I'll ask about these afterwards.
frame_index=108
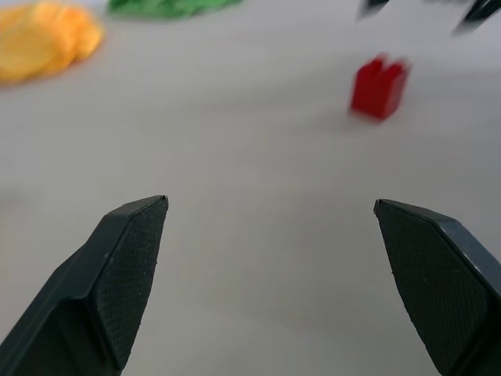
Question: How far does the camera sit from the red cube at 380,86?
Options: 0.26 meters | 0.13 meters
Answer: 0.26 meters

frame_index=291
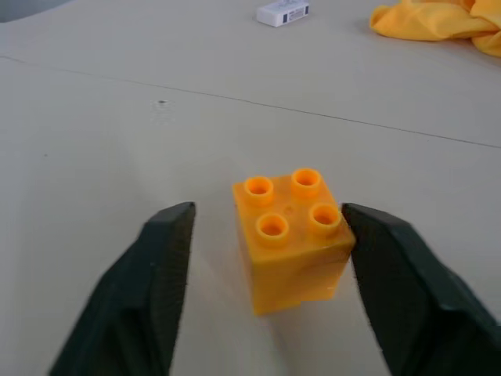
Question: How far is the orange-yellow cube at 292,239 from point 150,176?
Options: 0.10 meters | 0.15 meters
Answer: 0.10 meters

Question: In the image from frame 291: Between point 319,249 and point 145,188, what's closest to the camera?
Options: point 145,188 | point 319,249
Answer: point 319,249

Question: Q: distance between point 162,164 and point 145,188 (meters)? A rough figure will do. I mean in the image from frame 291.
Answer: 0.02 meters.

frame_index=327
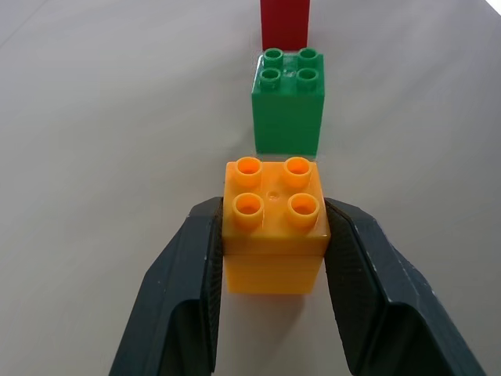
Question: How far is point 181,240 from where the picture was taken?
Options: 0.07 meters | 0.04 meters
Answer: 0.07 meters

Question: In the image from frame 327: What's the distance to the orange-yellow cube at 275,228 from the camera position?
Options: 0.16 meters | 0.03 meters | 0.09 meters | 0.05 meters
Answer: 0.09 meters

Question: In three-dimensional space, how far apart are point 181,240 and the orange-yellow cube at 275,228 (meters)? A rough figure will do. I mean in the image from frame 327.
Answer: 0.03 meters.

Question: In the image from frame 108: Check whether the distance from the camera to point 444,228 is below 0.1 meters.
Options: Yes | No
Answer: Yes

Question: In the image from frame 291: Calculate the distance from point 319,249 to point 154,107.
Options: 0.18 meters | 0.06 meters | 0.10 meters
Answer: 0.18 meters

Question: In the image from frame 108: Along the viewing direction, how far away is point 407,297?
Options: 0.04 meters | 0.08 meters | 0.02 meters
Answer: 0.08 meters

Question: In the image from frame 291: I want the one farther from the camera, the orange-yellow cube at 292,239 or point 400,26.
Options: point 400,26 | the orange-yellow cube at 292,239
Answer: point 400,26

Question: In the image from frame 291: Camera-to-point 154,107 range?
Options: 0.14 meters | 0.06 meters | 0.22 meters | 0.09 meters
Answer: 0.22 meters

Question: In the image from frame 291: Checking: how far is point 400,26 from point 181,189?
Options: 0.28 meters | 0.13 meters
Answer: 0.28 meters

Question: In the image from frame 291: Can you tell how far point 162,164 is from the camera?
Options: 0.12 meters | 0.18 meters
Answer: 0.18 meters

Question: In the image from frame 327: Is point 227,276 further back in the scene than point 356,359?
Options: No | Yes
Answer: Yes

